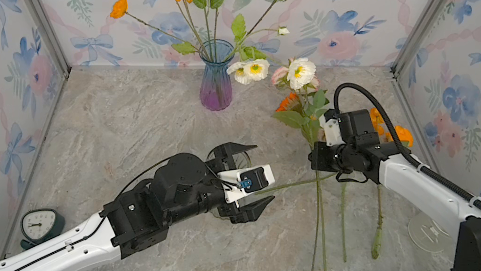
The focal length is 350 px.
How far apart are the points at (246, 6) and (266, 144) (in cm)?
42.7
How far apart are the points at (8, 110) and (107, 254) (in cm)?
61.7
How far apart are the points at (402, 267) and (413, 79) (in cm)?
64.2
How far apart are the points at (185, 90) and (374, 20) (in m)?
0.65
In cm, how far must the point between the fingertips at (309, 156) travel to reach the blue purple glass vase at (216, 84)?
34.0
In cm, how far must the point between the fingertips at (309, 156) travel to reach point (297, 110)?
13.1
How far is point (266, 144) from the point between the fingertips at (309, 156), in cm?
16.4
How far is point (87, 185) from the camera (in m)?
0.96
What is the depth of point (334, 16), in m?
1.11
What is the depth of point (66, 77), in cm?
123.7
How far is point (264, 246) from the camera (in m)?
0.86
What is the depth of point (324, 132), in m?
0.83
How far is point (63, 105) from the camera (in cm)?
113.8
